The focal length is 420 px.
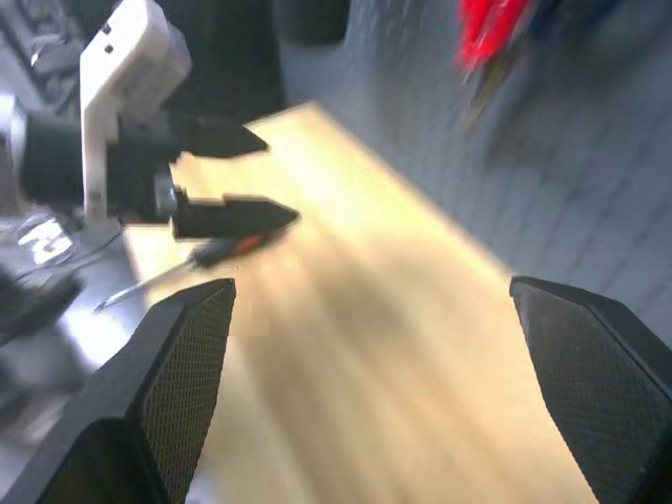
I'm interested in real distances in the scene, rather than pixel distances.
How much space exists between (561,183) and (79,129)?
27.5 cm

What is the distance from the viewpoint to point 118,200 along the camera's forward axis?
205mm

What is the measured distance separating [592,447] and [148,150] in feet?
0.682

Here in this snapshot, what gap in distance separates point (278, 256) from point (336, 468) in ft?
0.663

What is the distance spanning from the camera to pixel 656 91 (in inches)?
7.64

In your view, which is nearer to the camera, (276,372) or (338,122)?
(276,372)

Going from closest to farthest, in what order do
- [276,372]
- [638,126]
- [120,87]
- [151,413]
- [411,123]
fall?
[151,413] < [120,87] < [638,126] < [276,372] < [411,123]

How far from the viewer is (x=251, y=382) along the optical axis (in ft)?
1.054

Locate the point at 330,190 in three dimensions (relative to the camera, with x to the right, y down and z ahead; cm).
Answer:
(-0.1, -7.0, 47.4)

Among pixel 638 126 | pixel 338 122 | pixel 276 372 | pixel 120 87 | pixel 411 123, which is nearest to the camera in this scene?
pixel 120 87

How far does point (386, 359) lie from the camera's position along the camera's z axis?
32.6 centimetres

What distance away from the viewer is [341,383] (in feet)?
1.033

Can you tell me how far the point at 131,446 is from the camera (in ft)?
0.192

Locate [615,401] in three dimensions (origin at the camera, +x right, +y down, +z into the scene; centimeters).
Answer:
(4.7, 2.5, 6.7)

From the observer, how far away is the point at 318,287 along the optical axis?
0.381m

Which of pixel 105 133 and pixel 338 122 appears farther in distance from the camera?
pixel 338 122

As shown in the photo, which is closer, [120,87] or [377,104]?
[120,87]

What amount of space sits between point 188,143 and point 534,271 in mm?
267

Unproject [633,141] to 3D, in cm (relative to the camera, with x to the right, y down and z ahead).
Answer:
(15.6, -5.7, 21.2)

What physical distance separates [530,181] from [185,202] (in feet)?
0.744

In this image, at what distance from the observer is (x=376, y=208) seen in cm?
44.5

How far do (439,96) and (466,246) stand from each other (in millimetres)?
137

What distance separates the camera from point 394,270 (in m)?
0.386
